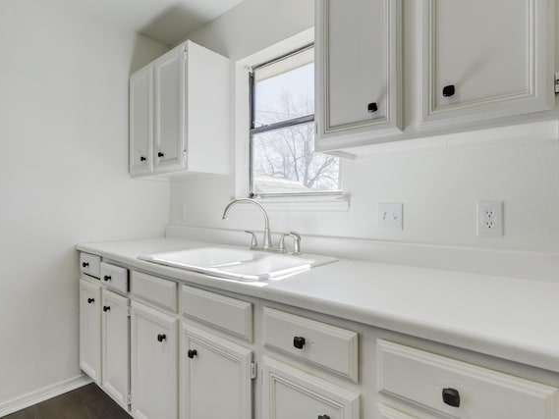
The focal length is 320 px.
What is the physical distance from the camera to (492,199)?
3.78 feet

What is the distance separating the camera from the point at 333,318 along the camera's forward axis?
883 mm

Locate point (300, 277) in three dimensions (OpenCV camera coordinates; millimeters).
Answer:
(75, 242, 1155)

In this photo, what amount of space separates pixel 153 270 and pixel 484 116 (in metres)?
1.39

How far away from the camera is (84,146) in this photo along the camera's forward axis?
7.34 feet

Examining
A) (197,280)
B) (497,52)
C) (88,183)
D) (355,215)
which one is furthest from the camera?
(88,183)

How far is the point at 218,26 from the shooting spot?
2.26 m

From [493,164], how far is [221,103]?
63.6 inches

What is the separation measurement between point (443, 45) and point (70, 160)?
223cm

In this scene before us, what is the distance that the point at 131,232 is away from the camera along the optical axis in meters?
2.45

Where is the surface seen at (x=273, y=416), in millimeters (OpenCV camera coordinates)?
(-17, 645, 1008)

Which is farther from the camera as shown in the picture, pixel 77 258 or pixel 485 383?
pixel 77 258

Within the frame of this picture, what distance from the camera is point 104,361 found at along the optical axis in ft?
6.25

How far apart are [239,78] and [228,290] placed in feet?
5.00

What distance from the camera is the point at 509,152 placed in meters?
1.12

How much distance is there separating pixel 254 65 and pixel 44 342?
2216 millimetres

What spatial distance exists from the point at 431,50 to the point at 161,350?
1.57 metres

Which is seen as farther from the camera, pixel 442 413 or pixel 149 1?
pixel 149 1

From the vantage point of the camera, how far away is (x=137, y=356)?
1627mm

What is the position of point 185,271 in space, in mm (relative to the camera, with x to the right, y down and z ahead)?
(-380, 250, 1324)

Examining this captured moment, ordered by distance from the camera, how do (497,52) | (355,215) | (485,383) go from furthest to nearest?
1. (355,215)
2. (497,52)
3. (485,383)

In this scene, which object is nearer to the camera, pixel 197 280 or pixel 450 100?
pixel 450 100

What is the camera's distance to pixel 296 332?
95 centimetres
